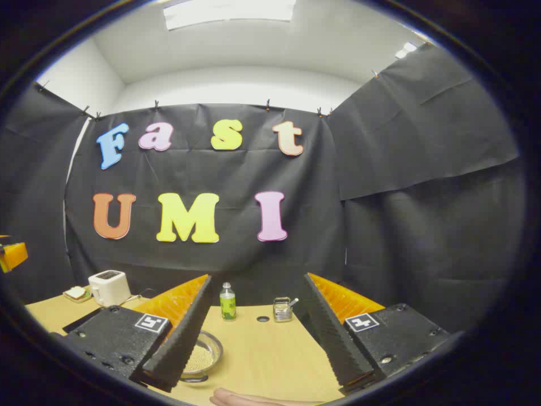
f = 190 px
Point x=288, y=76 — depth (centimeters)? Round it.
Its depth is about 141 centimeters.

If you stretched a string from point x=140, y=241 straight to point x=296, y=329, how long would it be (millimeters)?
approx 942 millimeters

